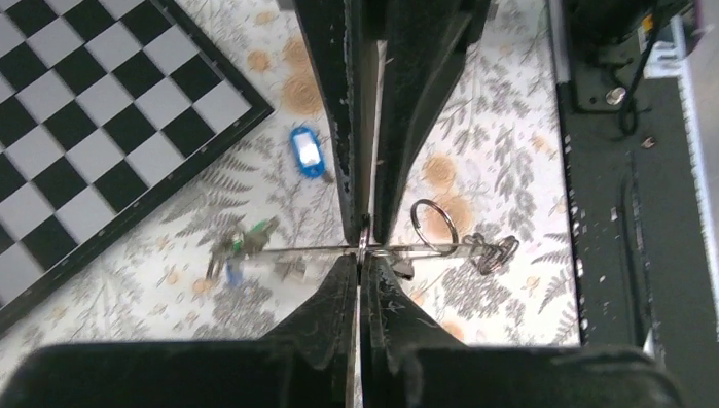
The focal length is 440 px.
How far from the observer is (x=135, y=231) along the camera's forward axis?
0.386 m

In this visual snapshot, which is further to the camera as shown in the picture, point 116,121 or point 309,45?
point 116,121

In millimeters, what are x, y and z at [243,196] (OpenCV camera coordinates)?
(-102, -7, 393)

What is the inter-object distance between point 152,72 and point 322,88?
334 millimetres

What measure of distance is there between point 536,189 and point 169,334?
0.343 metres

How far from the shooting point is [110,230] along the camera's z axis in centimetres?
36.5

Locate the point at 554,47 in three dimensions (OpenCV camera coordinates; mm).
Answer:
(191, -152, 426)

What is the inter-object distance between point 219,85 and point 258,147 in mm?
63

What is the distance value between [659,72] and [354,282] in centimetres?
45.0

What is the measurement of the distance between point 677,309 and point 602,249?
8.1cm

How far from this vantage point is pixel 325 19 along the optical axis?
110 mm

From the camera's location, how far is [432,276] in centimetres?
38.1

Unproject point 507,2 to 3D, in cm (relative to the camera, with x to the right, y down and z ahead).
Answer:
(14.7, -19.9, 43.5)

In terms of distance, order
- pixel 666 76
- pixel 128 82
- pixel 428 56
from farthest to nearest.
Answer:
1. pixel 666 76
2. pixel 128 82
3. pixel 428 56

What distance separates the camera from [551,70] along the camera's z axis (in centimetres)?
42.1

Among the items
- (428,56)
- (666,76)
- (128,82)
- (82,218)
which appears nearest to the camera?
(428,56)

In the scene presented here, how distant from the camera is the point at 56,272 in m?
0.358

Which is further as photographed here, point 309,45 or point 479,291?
point 479,291

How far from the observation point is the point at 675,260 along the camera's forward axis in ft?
1.256

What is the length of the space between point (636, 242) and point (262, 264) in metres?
0.332

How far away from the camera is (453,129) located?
40.8cm

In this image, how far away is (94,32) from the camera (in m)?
0.399
